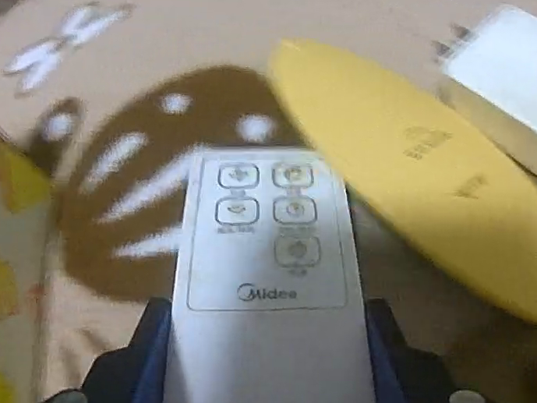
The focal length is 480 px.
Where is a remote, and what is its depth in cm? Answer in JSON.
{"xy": [266, 369], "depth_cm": 10.5}
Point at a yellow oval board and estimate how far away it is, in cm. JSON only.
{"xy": [422, 167], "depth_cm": 14.1}
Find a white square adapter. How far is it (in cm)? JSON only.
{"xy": [522, 79], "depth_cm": 14.1}
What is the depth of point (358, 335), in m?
0.112
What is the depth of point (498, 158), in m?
0.147
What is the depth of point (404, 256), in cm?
14.9
